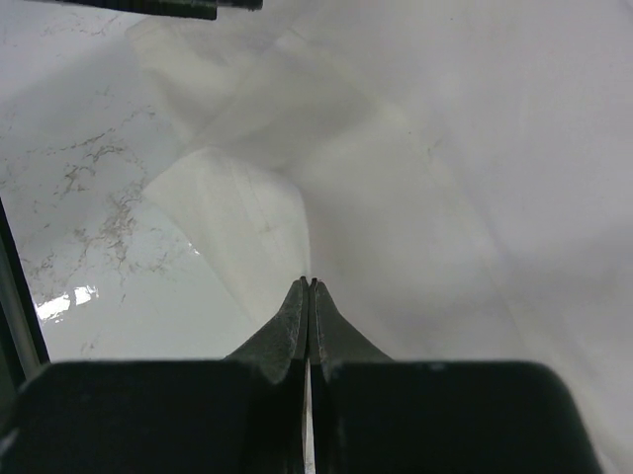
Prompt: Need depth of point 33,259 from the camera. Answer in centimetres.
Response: 24.5cm

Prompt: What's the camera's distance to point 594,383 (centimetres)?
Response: 17.6cm

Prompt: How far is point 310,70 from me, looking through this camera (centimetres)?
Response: 19.7cm

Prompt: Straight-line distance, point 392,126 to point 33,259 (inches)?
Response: 9.3in

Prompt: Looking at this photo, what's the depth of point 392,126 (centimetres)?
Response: 19.0cm

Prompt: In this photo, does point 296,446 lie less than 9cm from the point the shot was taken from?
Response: yes

